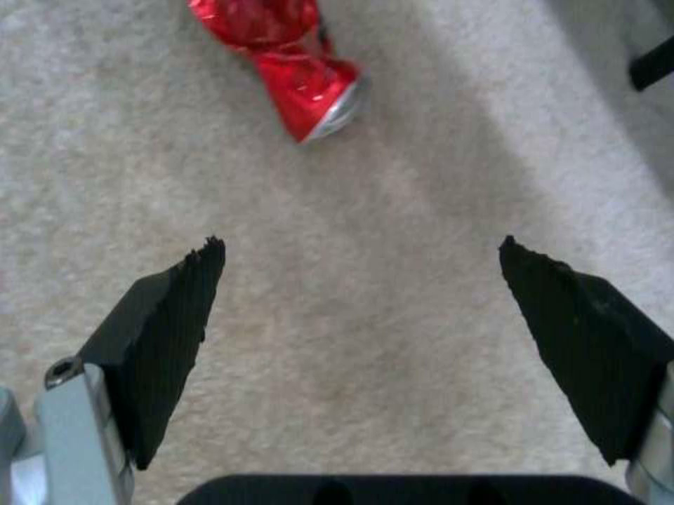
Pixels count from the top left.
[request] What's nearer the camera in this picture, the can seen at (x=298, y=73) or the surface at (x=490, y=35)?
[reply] the can seen at (x=298, y=73)
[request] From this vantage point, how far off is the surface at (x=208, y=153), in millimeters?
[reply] 197 millimeters
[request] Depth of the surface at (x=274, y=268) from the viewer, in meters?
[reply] 0.200 meters
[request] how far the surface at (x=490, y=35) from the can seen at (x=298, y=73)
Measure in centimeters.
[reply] 20.1 centimeters
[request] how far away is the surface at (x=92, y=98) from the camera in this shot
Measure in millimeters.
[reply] 181 millimeters
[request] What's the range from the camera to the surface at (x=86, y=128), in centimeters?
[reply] 17.8 centimeters
